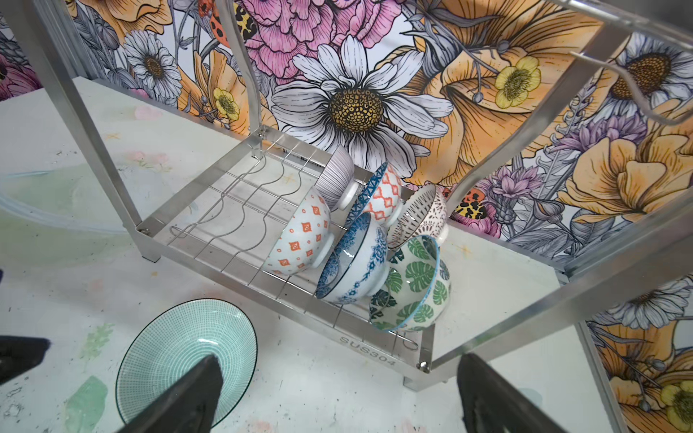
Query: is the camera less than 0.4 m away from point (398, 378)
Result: yep
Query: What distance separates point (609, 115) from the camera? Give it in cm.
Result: Roughly 36.1 cm.
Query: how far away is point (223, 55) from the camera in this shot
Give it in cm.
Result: Roughly 46.4 cm.
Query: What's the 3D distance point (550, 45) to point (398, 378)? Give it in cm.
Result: I get 46.6 cm.
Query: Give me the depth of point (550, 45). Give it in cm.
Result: Depth: 33.1 cm.
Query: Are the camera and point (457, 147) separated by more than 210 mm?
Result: yep
